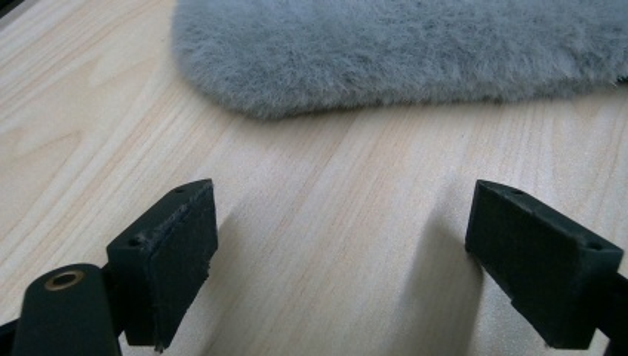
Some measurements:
Question: What's the distance from my viewpoint to the spot at pixel (569, 198)?
A) 4.4 in B) 2.4 in
Answer: A

Question: What's the distance from my viewpoint to the spot at pixel (49, 77)?
A) 5.2 in B) 10.7 in C) 7.5 in D) 3.6 in
Answer: A

Question: What's the distance from my viewpoint to the spot at pixel (342, 132)?
A) 9.0 in B) 4.8 in
Answer: B

Question: What's the distance from my viewpoint to the spot at pixel (422, 48)?
A) 4.2 in B) 1.2 in C) 7.8 in D) 2.3 in
Answer: A

Question: What's the distance from my viewpoint to the spot at pixel (175, 40)?
A) 2.7 in B) 4.8 in
Answer: B

Question: What's the distance from my viewpoint to the spot at pixel (565, 209)?
A) 4.3 in B) 2.6 in C) 1.6 in D) 1.0 in
Answer: A

